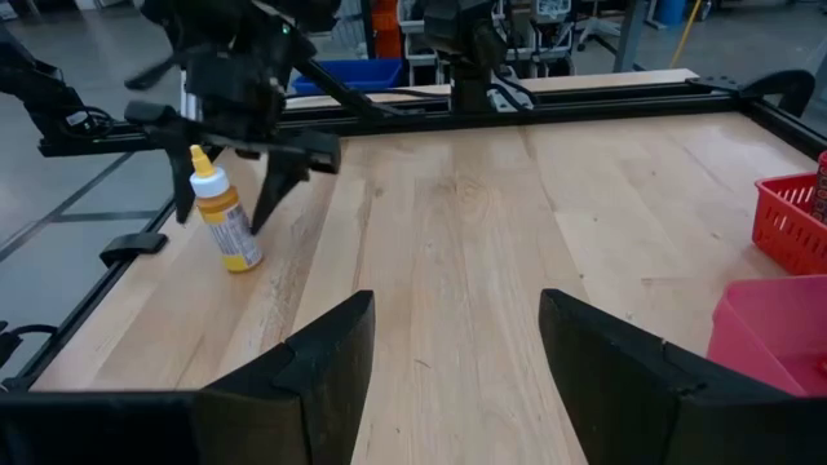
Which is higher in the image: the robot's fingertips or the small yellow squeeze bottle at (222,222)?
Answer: The small yellow squeeze bottle at (222,222)
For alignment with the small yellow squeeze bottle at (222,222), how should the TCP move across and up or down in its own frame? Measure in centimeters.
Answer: 17 centimeters to the left / 6 centimeters down
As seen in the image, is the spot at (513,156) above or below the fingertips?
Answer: Above
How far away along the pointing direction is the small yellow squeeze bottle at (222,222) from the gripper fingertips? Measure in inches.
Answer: Around 9 inches
